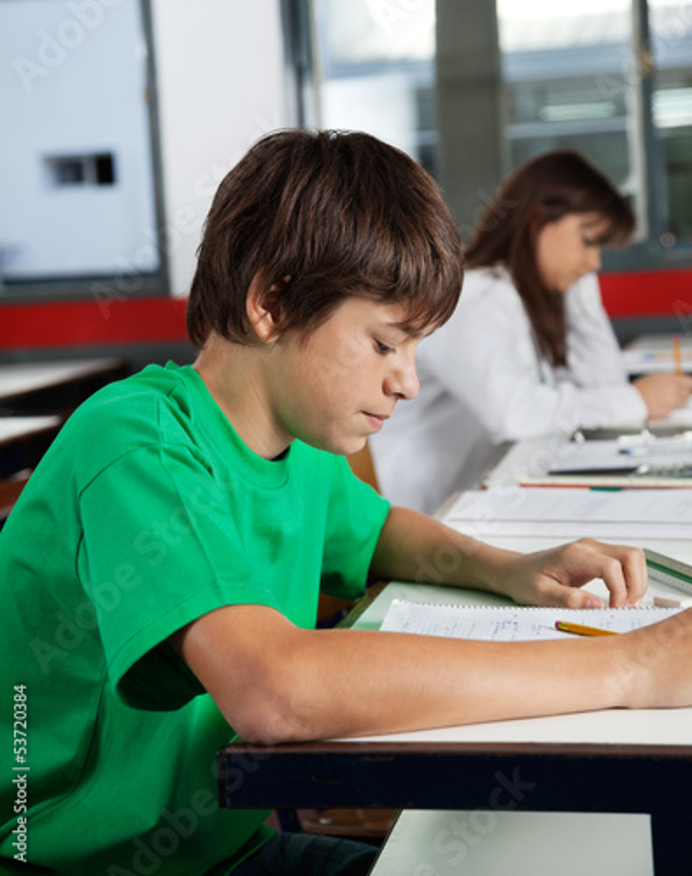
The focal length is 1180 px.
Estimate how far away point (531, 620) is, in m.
1.029
